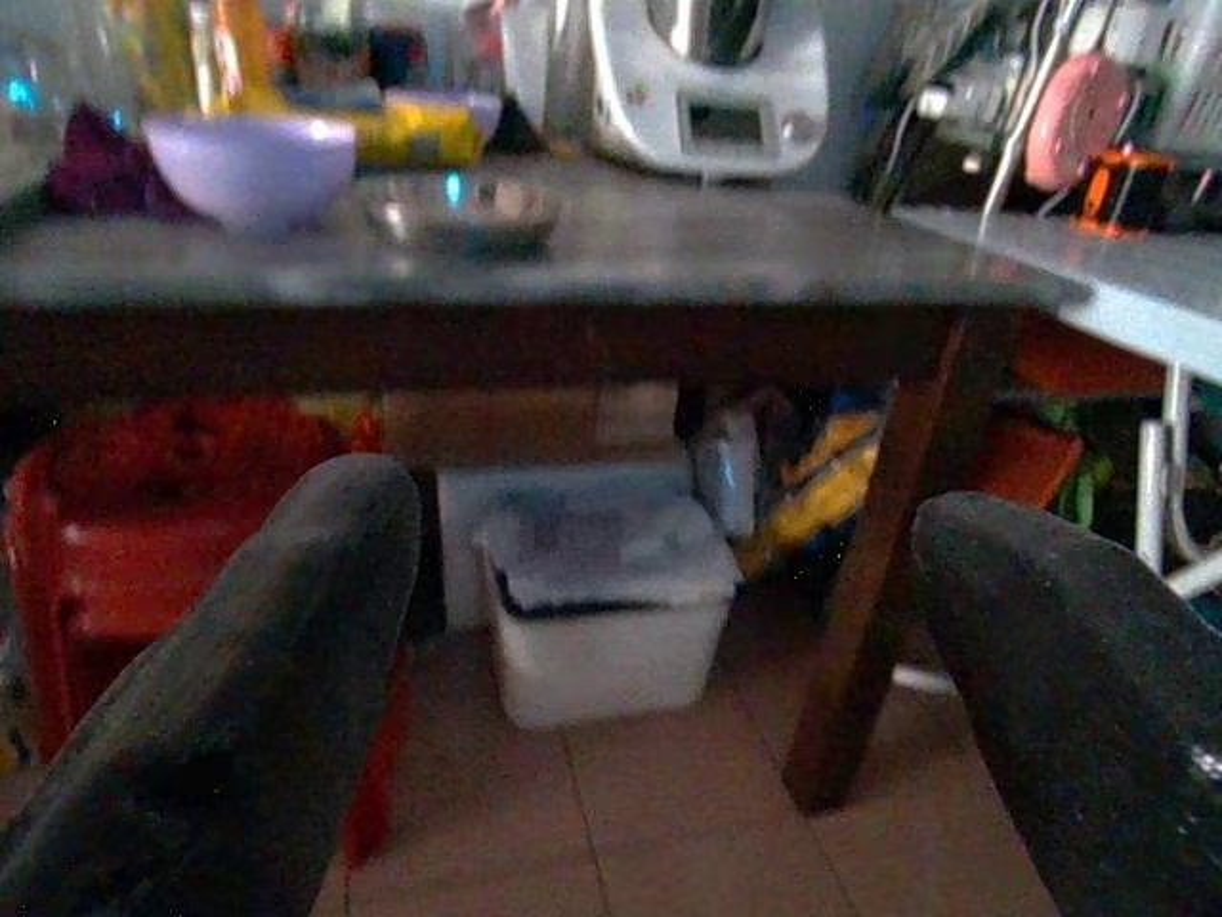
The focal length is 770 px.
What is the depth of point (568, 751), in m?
1.05
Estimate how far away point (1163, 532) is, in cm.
85.7
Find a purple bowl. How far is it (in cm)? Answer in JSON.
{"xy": [291, 186], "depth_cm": 54.0}
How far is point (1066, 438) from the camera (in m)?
1.15
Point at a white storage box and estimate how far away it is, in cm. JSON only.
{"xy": [608, 587], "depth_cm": 96.6}
